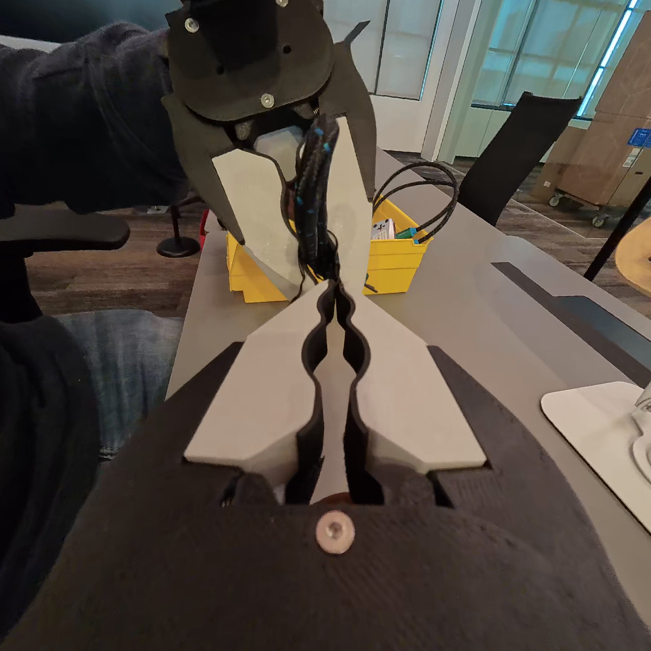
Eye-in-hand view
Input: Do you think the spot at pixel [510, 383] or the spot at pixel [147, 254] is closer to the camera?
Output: The spot at pixel [510, 383].
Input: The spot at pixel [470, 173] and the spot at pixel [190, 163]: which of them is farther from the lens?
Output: The spot at pixel [470, 173].
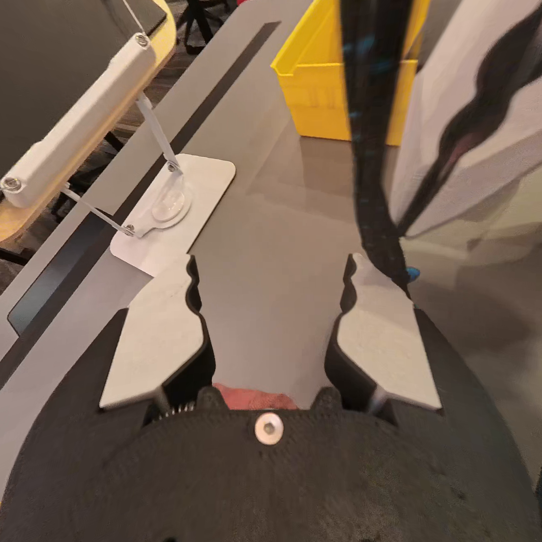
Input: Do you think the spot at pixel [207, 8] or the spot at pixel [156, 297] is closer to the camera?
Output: The spot at pixel [156, 297].
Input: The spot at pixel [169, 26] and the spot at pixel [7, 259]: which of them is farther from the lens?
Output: The spot at pixel [7, 259].
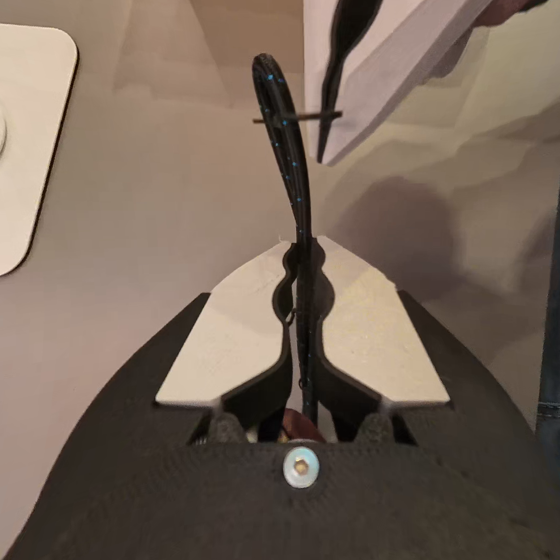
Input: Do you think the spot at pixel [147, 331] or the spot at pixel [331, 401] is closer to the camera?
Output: The spot at pixel [331, 401].
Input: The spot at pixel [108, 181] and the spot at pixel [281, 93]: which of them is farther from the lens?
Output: The spot at pixel [108, 181].
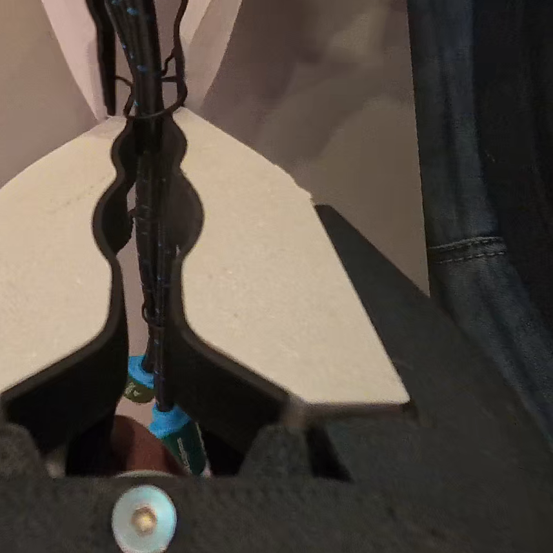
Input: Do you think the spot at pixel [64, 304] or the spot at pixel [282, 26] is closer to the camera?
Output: The spot at pixel [64, 304].
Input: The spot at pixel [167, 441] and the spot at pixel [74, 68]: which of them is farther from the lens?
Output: The spot at pixel [167, 441].
